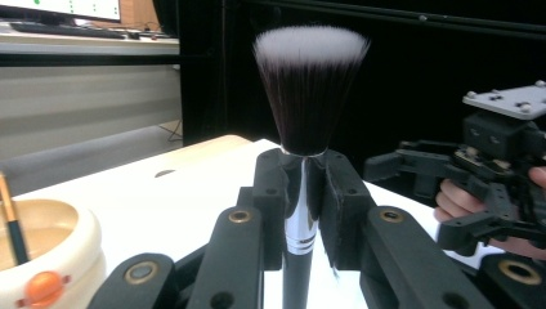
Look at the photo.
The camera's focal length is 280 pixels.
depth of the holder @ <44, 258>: 175 millimetres
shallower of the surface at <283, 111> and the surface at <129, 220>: The surface at <283, 111>
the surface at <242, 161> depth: 550 millimetres
